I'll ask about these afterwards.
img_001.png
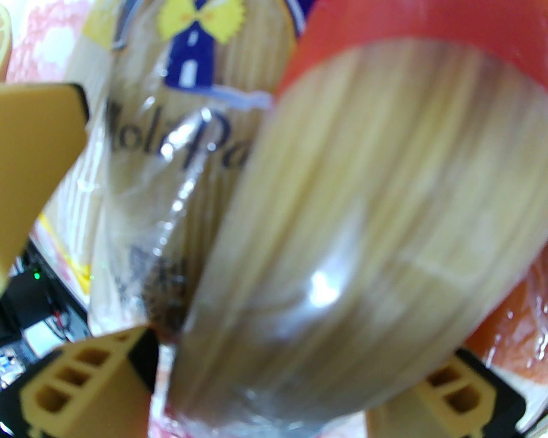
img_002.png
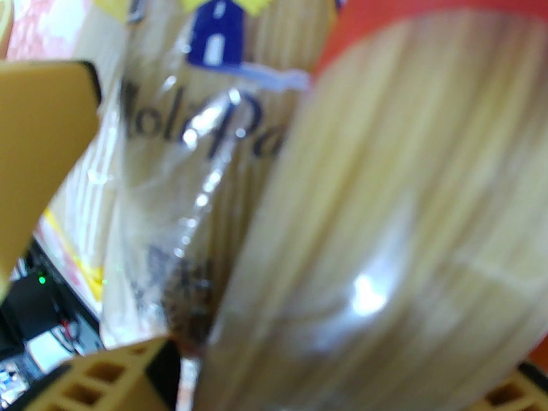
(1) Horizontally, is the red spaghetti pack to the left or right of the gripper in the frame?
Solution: Right.
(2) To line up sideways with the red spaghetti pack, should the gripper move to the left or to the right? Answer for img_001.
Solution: Right.
